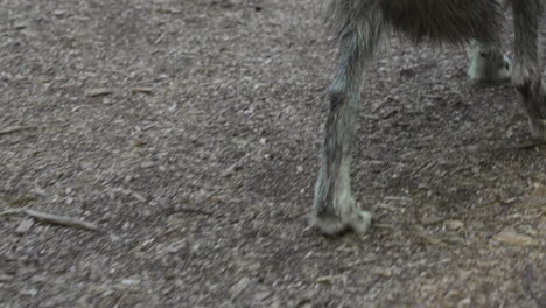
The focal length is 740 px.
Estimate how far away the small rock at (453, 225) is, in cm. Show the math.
Endpoints: (444, 225), (464, 225)
Real size ≈ 9.2 cm
Size in the image = 464 - 444 = 20 px
Distance = focal length × real size / size in the image = 740 × 9.2 / 20 = 340.4 cm
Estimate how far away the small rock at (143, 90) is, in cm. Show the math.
Endpoints: (130, 89), (153, 91)
Real size ≈ 15.5 cm
Size in the image = √((153 - 130)² + (91 - 89)²) = 23 px
Distance = focal length × real size / size in the image = 740 × 15.5 / 23 = 498.7 cm
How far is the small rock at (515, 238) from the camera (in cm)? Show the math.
Endpoints: (493, 236), (537, 242)
Real size ≈ 19.6 cm
Size in the image = √((537 - 493)² + (242 - 236)²) = 44 px
Distance = focal length × real size / size in the image = 740 × 19.6 / 44 = 329.6 cm
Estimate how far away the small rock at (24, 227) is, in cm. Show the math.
Endpoints: (30, 219), (19, 234)
Real size ≈ 9.4 cm
Size in the image = √((30 - 19)² + (234 - 219)²) = 19 px
Distance = focal length × real size / size in the image = 740 × 9.4 / 19 = 366.1 cm
